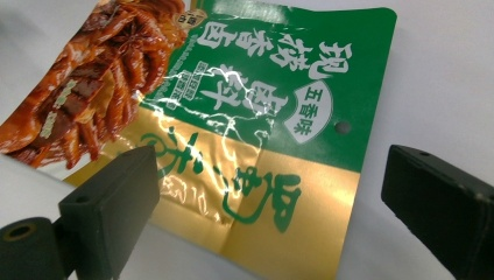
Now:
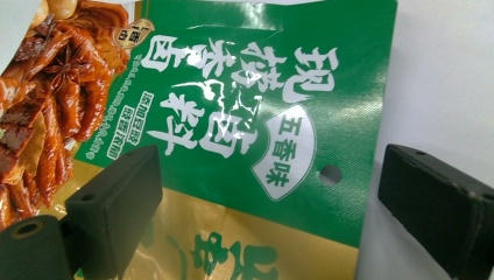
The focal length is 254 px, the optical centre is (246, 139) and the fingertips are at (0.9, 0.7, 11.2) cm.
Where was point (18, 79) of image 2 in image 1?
[84, 45]
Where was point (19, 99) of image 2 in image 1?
[89, 59]
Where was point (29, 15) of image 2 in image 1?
out of view
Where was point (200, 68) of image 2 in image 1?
[246, 49]
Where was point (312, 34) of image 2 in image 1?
[333, 33]
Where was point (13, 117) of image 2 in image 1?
[84, 72]
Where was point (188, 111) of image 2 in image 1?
[235, 78]
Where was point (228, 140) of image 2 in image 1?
[265, 102]
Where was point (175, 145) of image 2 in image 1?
[222, 102]
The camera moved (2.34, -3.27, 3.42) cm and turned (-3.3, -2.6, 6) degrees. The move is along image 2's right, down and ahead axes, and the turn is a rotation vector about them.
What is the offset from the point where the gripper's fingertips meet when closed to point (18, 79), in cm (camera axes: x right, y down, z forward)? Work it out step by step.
Match in image 1: (84, 45)
Lens distortion: small
With the camera's turn undone = (84, 45) rotated by (3.3, 2.6, -6) degrees = (87, 48)
Parallax in x = 87 - 18 = 69 px
Pixels from centre = 87 - 246 = -159 px
Depth = (focal length · move right - pixels from centre · move ahead) / parallax = (254 · 2.34 - (-159) · 3.42) / 69 = (594.36 - (-543.78)) / 69 = 1138.14 / 69 = 16.5 cm
Right of the camera ≈ -15.0 cm
Down from the camera ≈ -3.9 cm
Offset = (right, down, depth) - fingertips = (-15.0, -3.9, 16.5) - (0.9, 0.7, 11.2) = (-15.9, -4.6, 5.3) cm
Would closing now pinch that exact spot? no
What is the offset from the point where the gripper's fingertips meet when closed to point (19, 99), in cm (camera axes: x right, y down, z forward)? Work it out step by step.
Match in image 1: (89, 59)
Lens distortion: small
With the camera's turn undone = (89, 59) rotated by (3.3, 2.6, -6) degrees = (94, 61)
Parallax in x = 94 - 19 = 75 px
Pixels from centre = 94 - 246 = -152 px
Depth = (focal length · move right - pixels from centre · move ahead) / parallax = (254 · 2.34 - (-152) · 3.42) / 75 = (594.36 - (-519.84)) / 75 = 1114.2 / 75 = 14.9 cm
Right of the camera ≈ -13.5 cm
Down from the camera ≈ -2.4 cm
Offset = (right, down, depth) - fingertips = (-13.5, -2.4, 14.9) - (0.9, 0.7, 11.2) = (-14.4, -3.1, 3.7) cm
Would closing now pinch that exact spot? no
